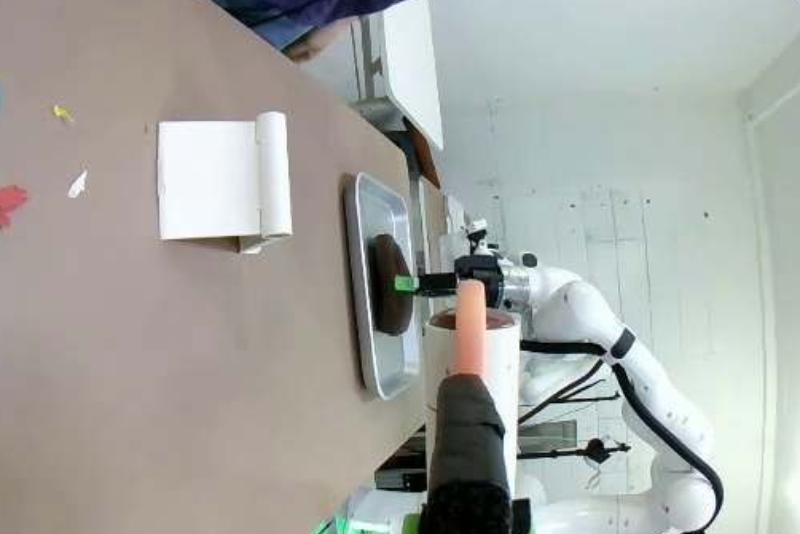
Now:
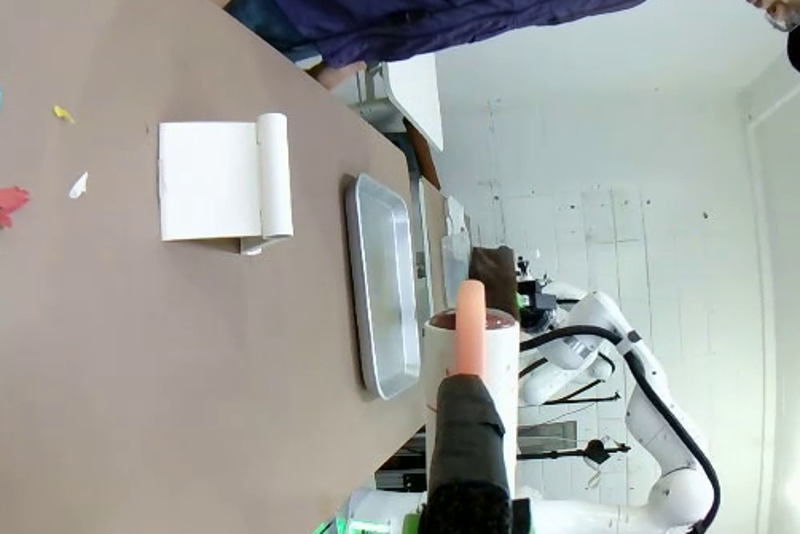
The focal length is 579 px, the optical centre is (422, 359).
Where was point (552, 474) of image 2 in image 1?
[552, 473]
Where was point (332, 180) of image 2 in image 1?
[331, 180]
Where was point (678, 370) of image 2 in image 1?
[678, 370]
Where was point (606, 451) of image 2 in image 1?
[606, 451]
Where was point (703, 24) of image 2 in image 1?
[703, 24]
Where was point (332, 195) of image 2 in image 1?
[331, 194]
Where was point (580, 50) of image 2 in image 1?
[580, 49]
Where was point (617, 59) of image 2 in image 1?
[617, 59]
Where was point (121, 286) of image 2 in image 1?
[120, 285]
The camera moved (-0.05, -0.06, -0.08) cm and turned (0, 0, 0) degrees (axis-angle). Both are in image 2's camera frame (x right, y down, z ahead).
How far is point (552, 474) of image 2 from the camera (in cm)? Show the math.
In image 1: (552, 473)
Lens distortion: small
Corrected for the turn = (552, 473) rotated by (0, 0, 0) degrees = (552, 473)
Parallax in y = 473 − 474 = -1 px, too small to triangulate
Depth ≈ 366.6 cm
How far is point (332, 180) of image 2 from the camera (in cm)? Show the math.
In image 1: (331, 180)
Lens distortion: small
Corrected for the turn = (331, 180) rotated by (0, 0, 0) degrees = (331, 180)
Parallax in x = 331 − 332 = -1 px, too small to triangulate
Depth ≈ 80.9 cm
